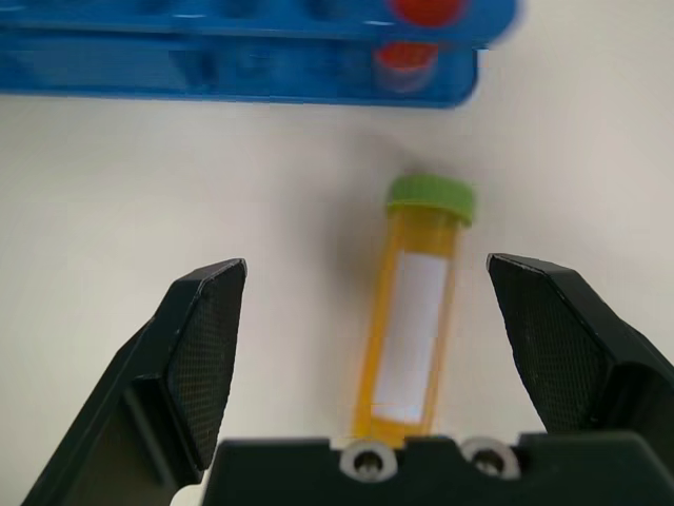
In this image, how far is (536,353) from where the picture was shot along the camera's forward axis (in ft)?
0.272

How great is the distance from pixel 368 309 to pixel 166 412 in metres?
0.122

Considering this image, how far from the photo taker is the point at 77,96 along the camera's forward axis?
0.196m

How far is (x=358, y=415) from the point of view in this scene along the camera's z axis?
0.158m

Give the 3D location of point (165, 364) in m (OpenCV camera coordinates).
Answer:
(-0.026, 0.017, 0.062)

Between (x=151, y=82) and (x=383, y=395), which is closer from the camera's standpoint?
(x=383, y=395)

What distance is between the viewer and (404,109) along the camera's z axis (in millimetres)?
194

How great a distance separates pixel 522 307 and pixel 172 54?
6.33 inches

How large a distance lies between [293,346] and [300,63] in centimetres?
11.9

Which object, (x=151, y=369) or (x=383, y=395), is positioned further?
(x=383, y=395)

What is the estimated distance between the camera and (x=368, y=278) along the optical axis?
0.592ft

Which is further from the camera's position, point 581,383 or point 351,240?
point 351,240

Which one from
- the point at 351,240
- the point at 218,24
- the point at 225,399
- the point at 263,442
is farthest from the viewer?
the point at 351,240

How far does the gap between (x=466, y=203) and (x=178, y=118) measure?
13.6 cm

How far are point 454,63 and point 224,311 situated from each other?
0.489 feet

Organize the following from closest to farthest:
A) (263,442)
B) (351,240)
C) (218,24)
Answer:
(263,442), (218,24), (351,240)

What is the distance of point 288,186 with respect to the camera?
0.188 meters

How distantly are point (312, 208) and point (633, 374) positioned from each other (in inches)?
5.55

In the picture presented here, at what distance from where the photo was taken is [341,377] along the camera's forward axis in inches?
6.83

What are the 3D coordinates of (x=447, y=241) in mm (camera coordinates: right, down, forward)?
(43, -4, 159)

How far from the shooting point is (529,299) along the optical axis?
8.6 cm

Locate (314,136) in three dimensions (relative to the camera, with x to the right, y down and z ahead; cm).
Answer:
(-1.0, -5.3, 19.2)

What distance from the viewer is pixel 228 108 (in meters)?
0.196
